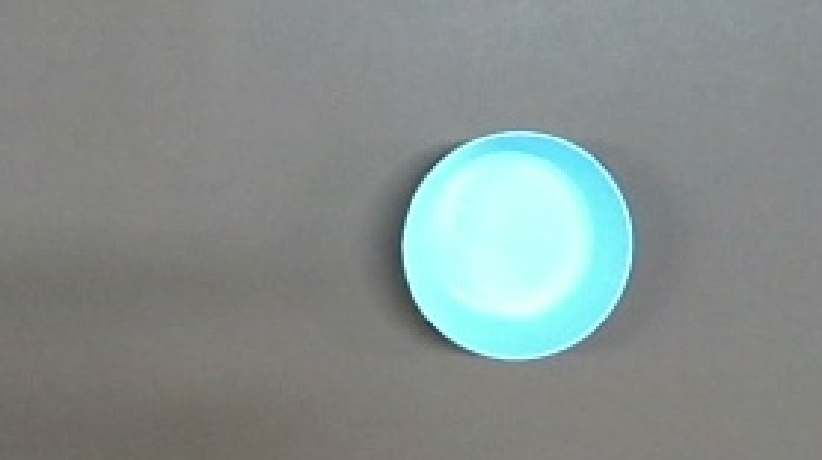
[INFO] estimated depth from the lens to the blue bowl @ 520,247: 25.0 in
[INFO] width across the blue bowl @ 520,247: 4.9 in
